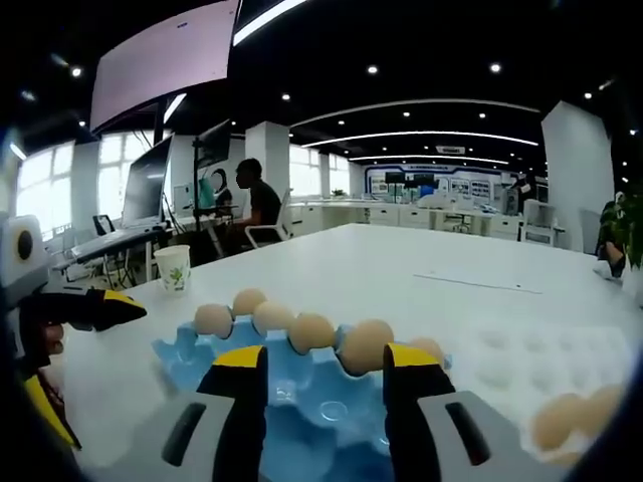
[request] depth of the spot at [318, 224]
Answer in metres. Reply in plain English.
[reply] The distance between the lens and the spot at [318, 224] is 3.28 meters.
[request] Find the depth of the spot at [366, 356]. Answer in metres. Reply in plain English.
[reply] From the look of it, the spot at [366, 356] is 0.14 meters from the camera.
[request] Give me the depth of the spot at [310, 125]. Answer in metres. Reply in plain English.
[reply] The estimated depth of the spot at [310, 125] from the camera is 4.57 meters.
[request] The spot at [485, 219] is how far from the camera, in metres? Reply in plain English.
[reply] Measured from the camera, the spot at [485, 219] is 2.20 meters away.
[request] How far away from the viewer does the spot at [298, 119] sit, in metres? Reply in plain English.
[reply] The depth of the spot at [298, 119] is 4.14 meters.
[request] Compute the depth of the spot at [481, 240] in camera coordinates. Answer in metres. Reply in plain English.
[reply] The distance from the camera to the spot at [481, 240] is 0.67 meters.
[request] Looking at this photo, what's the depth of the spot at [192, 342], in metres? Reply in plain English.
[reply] The camera depth at the spot at [192, 342] is 0.17 meters.
